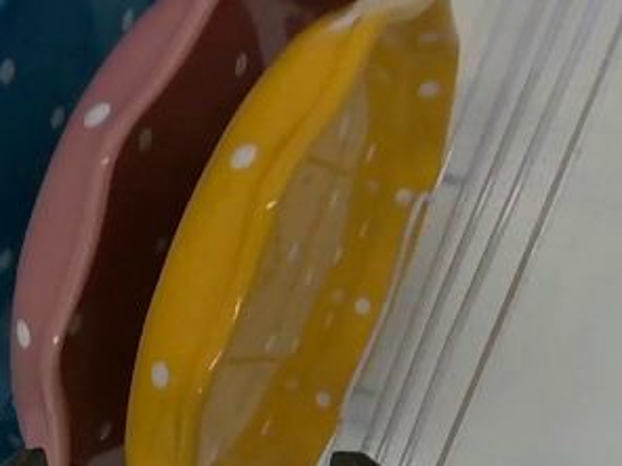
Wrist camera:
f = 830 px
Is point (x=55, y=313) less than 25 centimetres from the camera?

Yes.

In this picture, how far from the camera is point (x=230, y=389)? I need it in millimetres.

About 202 millimetres.

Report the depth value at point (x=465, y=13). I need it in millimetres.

About 366 millimetres.

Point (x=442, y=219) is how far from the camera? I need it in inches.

About 14.5 inches.

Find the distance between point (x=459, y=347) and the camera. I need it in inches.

About 14.6 inches.

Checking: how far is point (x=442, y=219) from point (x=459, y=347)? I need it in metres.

About 0.056 metres.

